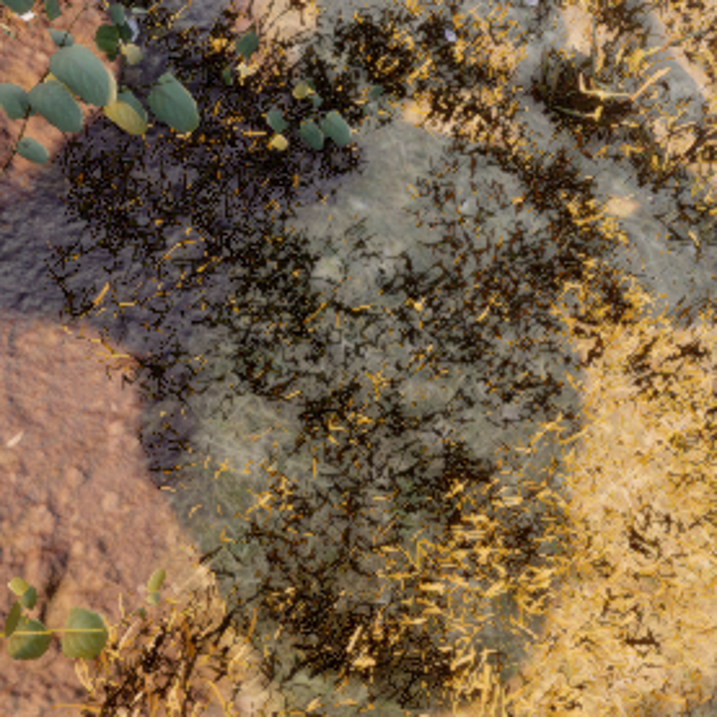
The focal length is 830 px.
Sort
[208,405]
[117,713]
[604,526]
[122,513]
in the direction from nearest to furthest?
[117,713] → [122,513] → [208,405] → [604,526]

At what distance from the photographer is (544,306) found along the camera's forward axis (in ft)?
33.1

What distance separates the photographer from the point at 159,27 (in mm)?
9102

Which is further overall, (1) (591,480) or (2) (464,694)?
(1) (591,480)

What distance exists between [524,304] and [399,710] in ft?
16.6

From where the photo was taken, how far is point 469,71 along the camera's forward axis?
11.8 m

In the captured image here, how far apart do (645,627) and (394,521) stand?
9.08 ft

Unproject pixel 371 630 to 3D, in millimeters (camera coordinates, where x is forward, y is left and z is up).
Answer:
(7719, -123, -2459)

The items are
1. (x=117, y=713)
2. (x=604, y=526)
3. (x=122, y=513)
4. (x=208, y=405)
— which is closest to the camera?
(x=117, y=713)

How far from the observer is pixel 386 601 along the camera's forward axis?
7.89 meters

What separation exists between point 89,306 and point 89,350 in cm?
44

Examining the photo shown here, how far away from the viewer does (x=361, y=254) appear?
9.53 m

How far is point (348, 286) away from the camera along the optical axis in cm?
933

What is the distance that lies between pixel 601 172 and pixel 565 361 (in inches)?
143

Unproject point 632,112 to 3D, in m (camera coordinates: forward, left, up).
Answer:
(11.88, -4.01, 3.61)

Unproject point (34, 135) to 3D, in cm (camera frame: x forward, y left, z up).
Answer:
(860, 339, 236)

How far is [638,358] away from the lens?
9950mm

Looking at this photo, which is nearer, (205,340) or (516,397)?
(205,340)

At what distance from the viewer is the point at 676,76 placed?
14233mm

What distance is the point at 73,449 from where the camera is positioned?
7.38m

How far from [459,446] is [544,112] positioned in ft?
19.4

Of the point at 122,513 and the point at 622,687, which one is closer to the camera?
the point at 122,513

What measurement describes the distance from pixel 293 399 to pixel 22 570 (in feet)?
9.73
